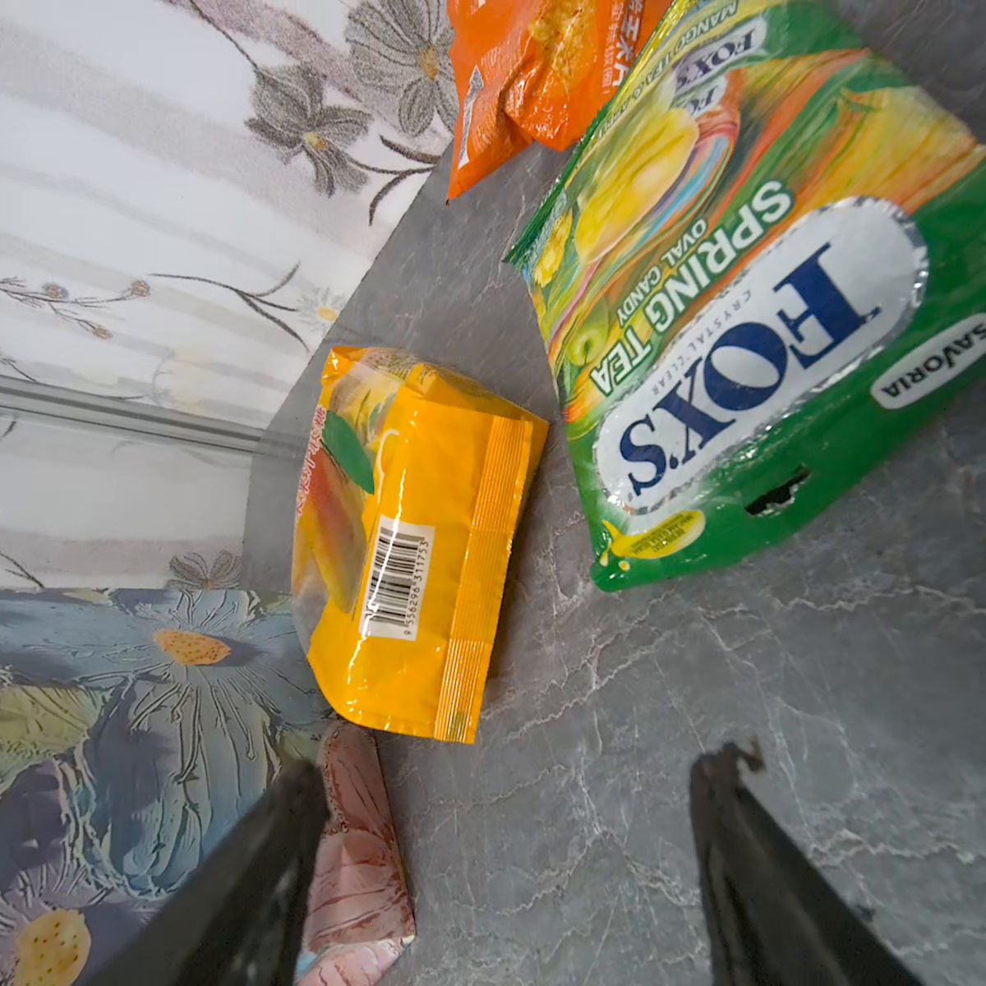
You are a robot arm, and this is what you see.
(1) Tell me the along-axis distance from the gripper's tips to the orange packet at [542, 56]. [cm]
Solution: Estimated 22.8 cm.
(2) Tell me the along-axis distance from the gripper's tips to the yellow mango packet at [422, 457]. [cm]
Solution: Estimated 12.8 cm.
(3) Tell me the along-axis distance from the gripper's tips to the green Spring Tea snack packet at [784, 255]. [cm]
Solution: Estimated 7.7 cm.
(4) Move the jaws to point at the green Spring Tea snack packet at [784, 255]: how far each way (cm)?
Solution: It needs 6.7 cm right and 7.3 cm up.
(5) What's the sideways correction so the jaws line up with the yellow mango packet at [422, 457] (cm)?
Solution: 2.8 cm left.
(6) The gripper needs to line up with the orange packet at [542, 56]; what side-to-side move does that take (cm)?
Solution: 1.9 cm right, more or less.
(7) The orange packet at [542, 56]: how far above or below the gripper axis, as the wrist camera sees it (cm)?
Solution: 13.3 cm up in the tool frame.
